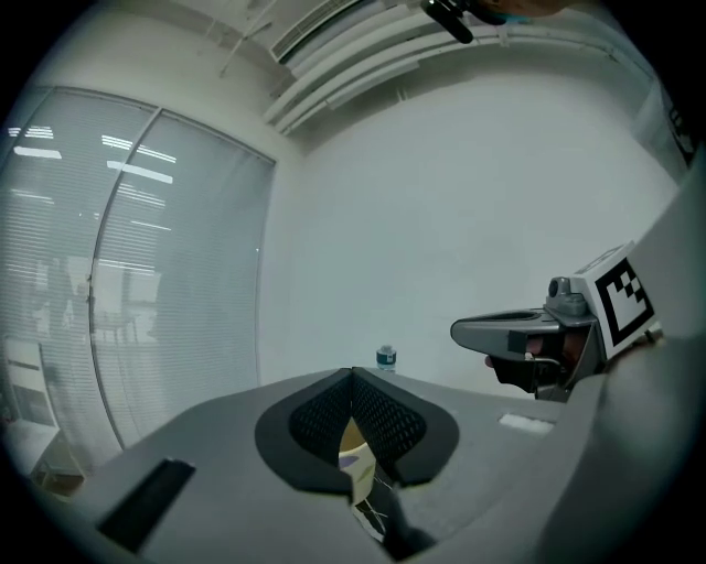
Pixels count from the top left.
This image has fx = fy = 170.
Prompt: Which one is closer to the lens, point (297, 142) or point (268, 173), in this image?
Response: Point (268, 173)

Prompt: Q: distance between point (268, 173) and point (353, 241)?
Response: 106.7 centimeters

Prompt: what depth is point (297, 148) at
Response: 143.0 centimeters

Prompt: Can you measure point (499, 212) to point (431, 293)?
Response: 50.2 centimeters

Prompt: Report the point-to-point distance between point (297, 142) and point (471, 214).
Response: 182.3 centimeters

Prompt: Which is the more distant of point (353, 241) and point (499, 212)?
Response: Point (353, 241)

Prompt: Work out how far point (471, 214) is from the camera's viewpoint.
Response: 65.7 centimeters

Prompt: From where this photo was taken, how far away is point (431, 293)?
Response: 73.3 centimeters

